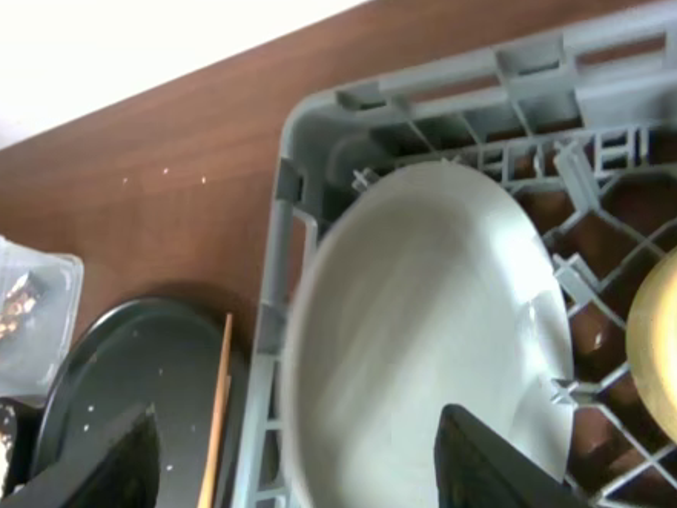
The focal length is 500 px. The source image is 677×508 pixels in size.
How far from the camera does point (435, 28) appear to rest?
1.313ft

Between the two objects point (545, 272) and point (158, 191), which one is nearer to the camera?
point (545, 272)

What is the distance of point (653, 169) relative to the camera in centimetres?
28.2

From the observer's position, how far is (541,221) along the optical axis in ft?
1.05

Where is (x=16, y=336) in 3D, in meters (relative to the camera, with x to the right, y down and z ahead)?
(-0.422, 0.109, 0.612)

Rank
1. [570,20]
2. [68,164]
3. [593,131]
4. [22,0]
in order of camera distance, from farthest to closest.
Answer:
1. [68,164]
2. [22,0]
3. [570,20]
4. [593,131]

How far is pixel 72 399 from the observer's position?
0.54m

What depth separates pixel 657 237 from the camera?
0.28 m

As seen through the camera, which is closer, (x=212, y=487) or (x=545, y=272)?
(x=545, y=272)

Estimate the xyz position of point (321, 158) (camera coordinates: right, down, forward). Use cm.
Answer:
(-1.2, -6.5, 34.2)

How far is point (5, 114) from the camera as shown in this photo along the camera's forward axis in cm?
70.9

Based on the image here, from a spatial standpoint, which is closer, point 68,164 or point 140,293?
point 140,293

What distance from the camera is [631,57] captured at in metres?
0.26

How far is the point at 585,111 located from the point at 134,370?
1.481 feet

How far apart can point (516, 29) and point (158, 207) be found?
1.280 feet

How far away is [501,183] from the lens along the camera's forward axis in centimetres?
32.3

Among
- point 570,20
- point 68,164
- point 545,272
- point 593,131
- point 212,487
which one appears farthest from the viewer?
point 68,164

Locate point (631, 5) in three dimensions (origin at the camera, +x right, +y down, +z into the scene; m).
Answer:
(0.183, -0.156, 0.327)

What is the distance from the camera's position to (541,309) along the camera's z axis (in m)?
0.27

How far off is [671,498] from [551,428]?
56mm

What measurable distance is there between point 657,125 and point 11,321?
702mm

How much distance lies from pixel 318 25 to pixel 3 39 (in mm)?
366

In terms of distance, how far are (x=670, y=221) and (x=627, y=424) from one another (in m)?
0.11
